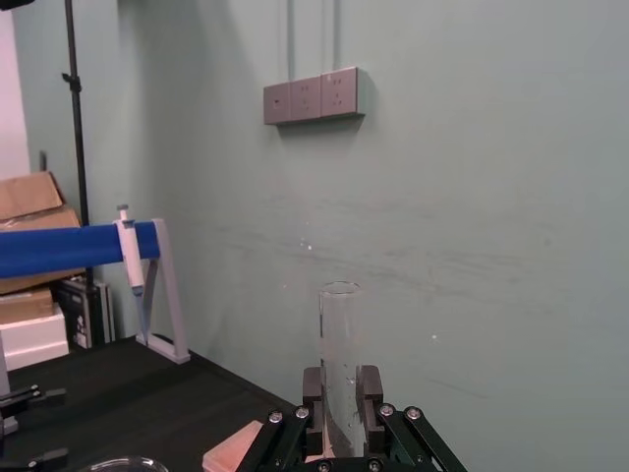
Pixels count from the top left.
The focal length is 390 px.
| z offset the spot at (22, 98) from the spot at (183, 295) | 91 cm |
| z offset the spot at (37, 282) from the spot at (200, 54) | 52 cm |
| z offset the spot at (31, 121) from the spot at (210, 135) | 104 cm |
| the spot at (36, 220) / the spot at (31, 121) distance | 99 cm |
| est. distance the spot at (183, 295) to the spot at (22, 98) | 187 cm |
| the spot at (36, 220) distance from viewpoint | 155 cm |
